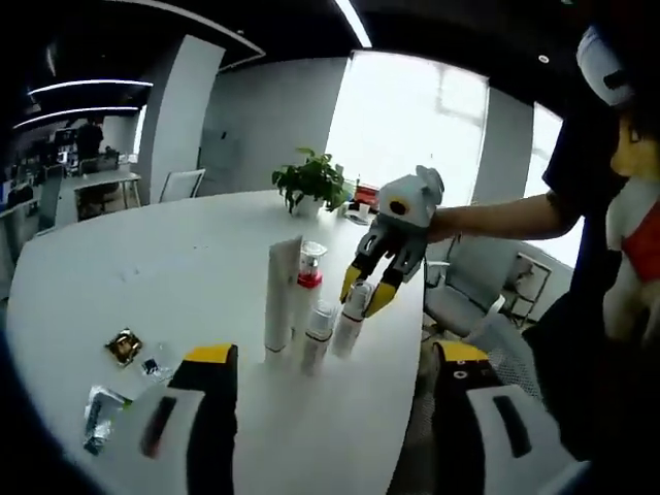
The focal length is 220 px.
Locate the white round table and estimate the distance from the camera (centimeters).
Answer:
(155, 258), 41.8 centimeters

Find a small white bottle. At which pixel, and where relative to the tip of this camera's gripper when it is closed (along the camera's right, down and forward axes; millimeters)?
(319,334), offset (-14, 53, 115)

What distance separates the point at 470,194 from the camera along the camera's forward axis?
199.5 centimetres

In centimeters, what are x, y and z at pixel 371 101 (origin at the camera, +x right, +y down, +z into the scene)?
(45.8, -174.0, 216.7)

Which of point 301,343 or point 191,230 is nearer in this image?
point 301,343

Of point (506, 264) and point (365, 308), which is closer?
point (365, 308)

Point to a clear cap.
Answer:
(309, 268)

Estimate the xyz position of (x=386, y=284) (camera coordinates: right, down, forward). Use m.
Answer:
(0.065, 0.047, 0.262)

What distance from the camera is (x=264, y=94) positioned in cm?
250.4

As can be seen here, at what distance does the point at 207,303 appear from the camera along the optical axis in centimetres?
35.1

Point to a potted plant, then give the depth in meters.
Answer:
[309,185], 0.968 meters

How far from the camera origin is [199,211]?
81.7 cm

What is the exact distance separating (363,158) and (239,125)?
6.559ft

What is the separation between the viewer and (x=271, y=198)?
1365 millimetres

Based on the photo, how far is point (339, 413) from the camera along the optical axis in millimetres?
221

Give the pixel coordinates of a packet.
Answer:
[99, 419]

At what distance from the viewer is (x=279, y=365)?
27.6 cm

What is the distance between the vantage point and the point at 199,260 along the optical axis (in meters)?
0.478

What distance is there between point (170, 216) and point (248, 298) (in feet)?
2.022

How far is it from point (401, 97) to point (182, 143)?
2.789m

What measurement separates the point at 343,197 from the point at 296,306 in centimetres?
93.1

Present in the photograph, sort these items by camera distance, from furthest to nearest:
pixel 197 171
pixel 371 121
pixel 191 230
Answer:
pixel 371 121, pixel 197 171, pixel 191 230

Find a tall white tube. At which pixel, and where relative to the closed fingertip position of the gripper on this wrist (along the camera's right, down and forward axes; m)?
[282, 294], offset (-0.055, 0.003, 0.108)
